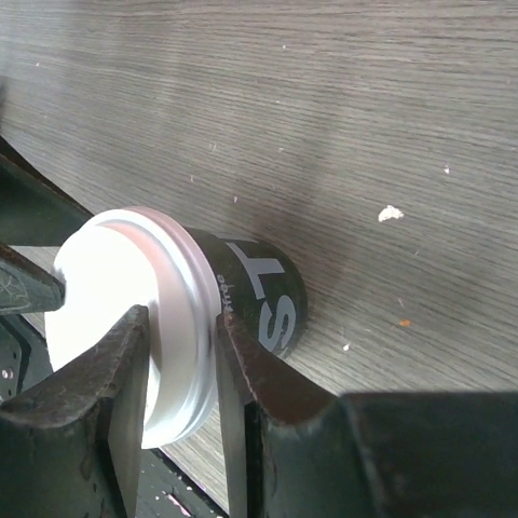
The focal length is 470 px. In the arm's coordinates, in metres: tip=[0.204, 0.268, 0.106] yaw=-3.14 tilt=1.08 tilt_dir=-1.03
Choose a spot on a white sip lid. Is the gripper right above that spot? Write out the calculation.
White sip lid: at (132, 261)
Spot straight below the gripper: (182, 321)
Offset right in the image ≈ -0.016 m
Offset up in the image ≈ 0.019 m
Image right, in the arm's axes = (cos(yaw), sin(yaw)) = (cos(-3.14), sin(-3.14)) = (-1.000, -0.002)
Image up, in the arm's axes = (-sin(yaw), cos(yaw)) = (0.002, -1.000)
Move = offset right × image right + offset up × image up = -0.016 × (-1.000, -0.002) + 0.019 × (0.002, -1.000) = (0.016, -0.019) m
Goal = tip + move = (0.204, 0.268) + (0.016, -0.019) = (0.220, 0.249) m
Length of the move = √(0.016² + (-0.019)²) = 0.025 m
Lined up (within 0.02 m)? 0.025 ≥ 0.02, so no
